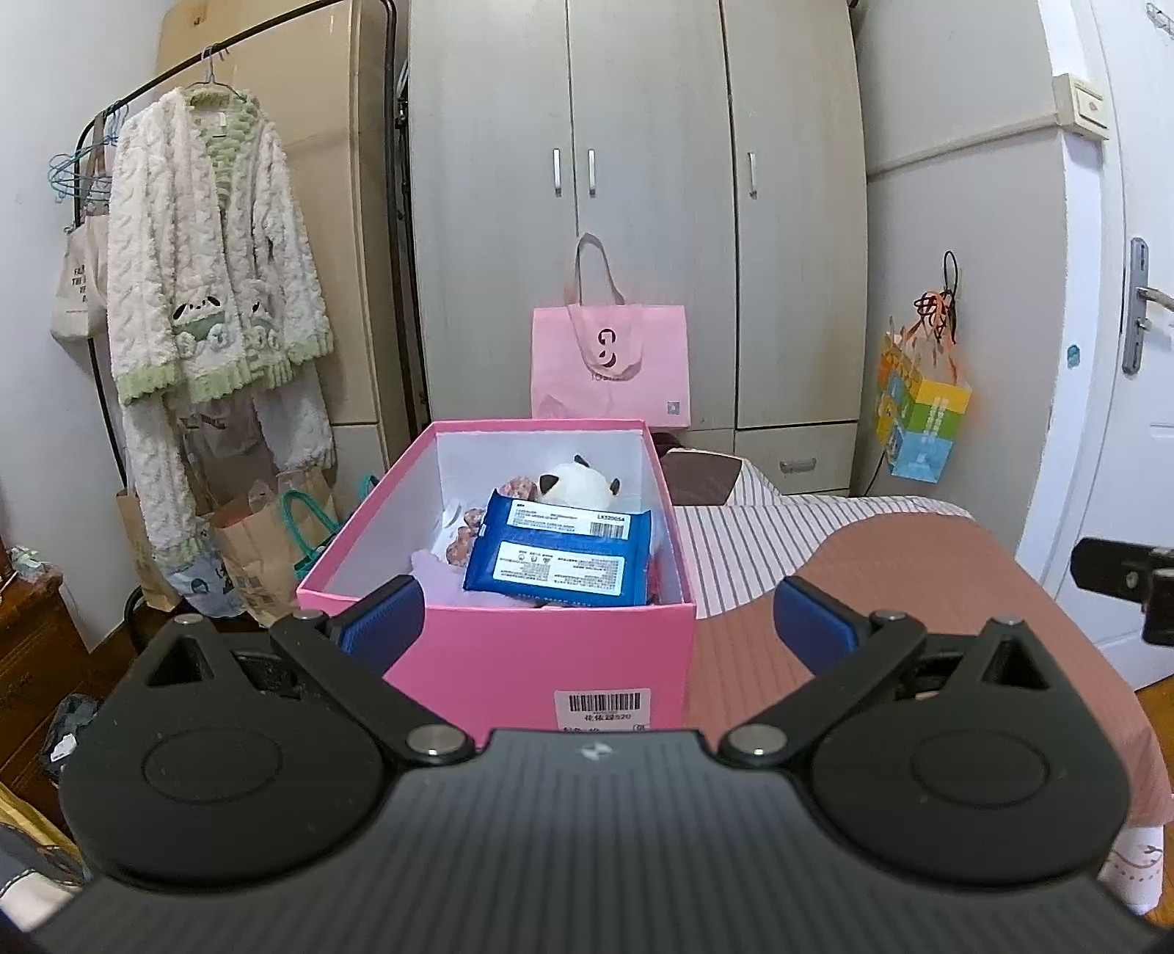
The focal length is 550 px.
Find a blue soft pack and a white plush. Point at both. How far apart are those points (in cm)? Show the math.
Blue soft pack: at (532, 551), depth: about 39.1 cm
White plush: at (569, 485), depth: about 47.6 cm
Difference in the image plane: about 4.9 cm
Depth difference = 47.6 - 39.1 = 8.5 cm
Straight-line distance = sqrt(difference in the image plane^2 + depth difference^2) = sqrt(4.9^2 + 8.5^2) = 9.8 cm
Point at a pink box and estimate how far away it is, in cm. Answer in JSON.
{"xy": [486, 671], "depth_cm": 25.6}
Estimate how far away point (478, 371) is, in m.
1.179
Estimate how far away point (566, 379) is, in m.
1.078
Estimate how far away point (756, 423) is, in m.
1.271
